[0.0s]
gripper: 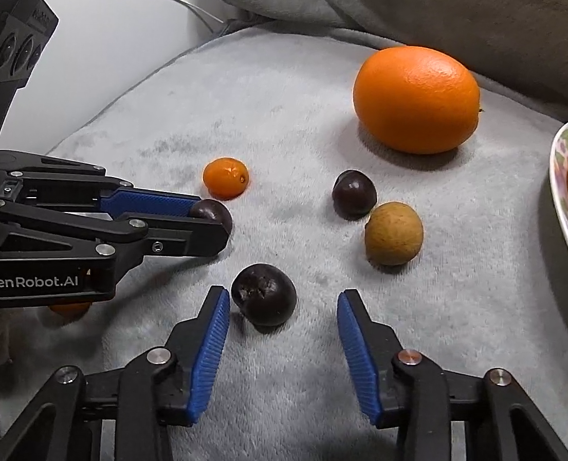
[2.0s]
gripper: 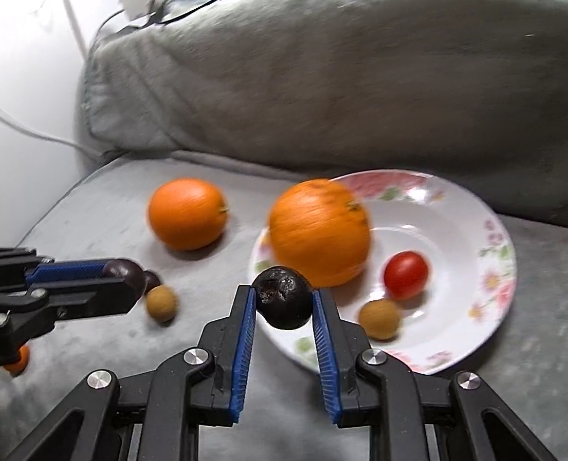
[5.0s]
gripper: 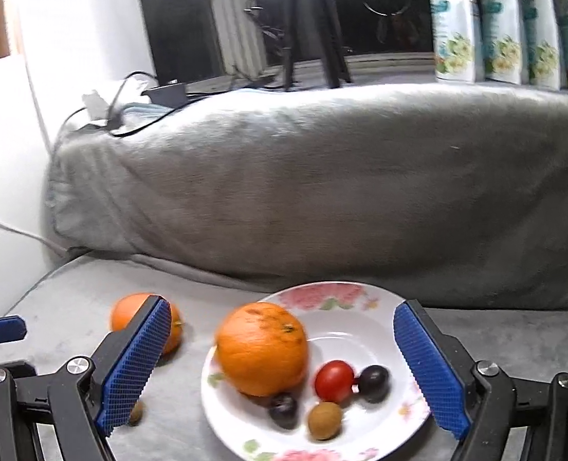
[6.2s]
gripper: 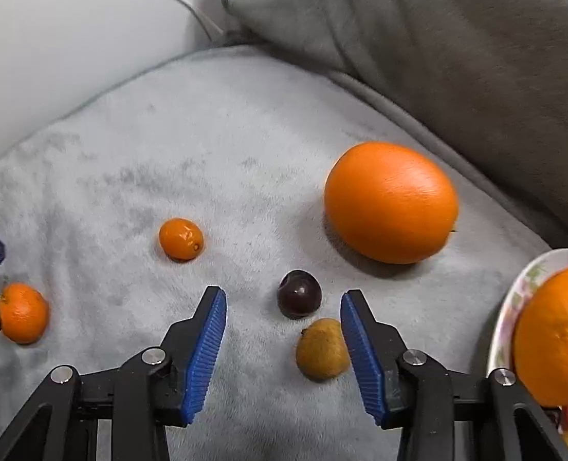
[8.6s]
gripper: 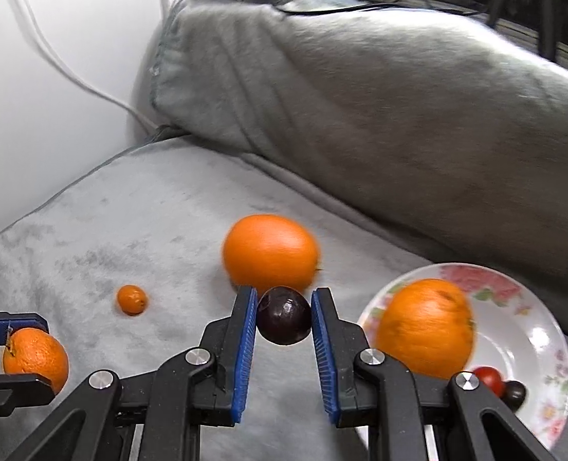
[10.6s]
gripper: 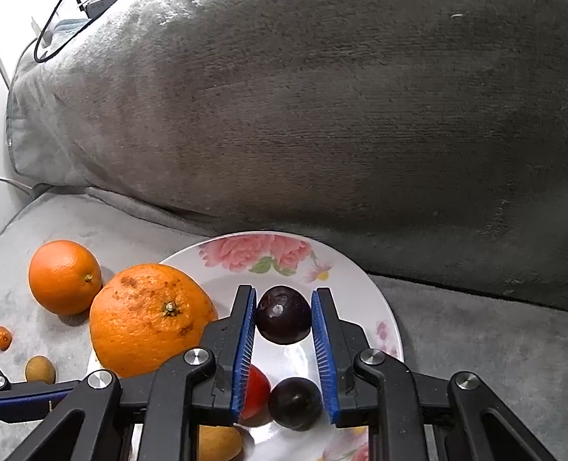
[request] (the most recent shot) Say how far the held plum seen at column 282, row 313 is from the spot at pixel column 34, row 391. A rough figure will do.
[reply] Somewhere around 0.12 m.
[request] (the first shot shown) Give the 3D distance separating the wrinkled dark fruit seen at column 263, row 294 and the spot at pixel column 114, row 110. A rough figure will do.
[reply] Roughly 0.31 m.
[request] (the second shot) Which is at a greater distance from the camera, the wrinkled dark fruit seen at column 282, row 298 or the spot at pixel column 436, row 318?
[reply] The spot at pixel column 436, row 318 is more distant.
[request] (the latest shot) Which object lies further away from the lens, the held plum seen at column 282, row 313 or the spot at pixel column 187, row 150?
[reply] My answer is the spot at pixel column 187, row 150.
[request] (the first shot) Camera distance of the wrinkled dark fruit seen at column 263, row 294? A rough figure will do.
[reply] Its depth is about 0.12 m.
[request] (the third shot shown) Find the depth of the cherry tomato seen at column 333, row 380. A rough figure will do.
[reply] Estimated at 0.20 m.
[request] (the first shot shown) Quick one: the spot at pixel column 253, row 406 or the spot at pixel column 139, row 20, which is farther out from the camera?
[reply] I think the spot at pixel column 139, row 20.
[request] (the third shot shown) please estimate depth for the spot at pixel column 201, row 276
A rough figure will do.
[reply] 0.38 m.
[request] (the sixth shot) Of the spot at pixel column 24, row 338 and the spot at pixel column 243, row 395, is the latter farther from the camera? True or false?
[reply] False
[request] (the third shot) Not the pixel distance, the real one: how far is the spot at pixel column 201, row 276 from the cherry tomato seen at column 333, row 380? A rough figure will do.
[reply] Approximately 0.23 m.
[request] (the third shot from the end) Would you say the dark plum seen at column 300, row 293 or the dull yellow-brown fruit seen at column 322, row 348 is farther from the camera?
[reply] I think the dark plum.
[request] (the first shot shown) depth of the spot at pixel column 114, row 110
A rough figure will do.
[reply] 0.31 m from the camera.
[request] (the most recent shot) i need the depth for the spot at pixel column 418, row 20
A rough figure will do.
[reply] Roughly 0.09 m from the viewpoint.
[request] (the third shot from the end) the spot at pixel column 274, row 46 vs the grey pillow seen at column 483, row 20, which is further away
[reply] The spot at pixel column 274, row 46, by depth.
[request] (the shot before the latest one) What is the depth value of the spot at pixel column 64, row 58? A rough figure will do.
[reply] 0.29 m.
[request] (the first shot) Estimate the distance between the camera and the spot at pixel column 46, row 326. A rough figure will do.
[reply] Around 0.15 m.
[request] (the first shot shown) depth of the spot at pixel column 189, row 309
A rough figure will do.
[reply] 0.14 m, roughly.
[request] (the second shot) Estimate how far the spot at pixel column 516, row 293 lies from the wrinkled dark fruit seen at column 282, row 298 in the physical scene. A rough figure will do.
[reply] The distance is about 0.18 m.
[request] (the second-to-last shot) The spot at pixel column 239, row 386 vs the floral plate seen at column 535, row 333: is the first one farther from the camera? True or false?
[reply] False
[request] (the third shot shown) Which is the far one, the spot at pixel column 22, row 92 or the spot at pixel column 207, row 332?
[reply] The spot at pixel column 22, row 92, it's more distant.
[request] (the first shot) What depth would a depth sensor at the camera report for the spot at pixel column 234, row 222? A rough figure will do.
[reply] Approximately 0.17 m.
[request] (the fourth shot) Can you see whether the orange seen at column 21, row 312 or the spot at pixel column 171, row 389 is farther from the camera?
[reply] The orange seen at column 21, row 312 is the more distant one.
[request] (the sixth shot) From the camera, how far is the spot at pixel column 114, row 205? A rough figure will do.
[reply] About 0.33 m.
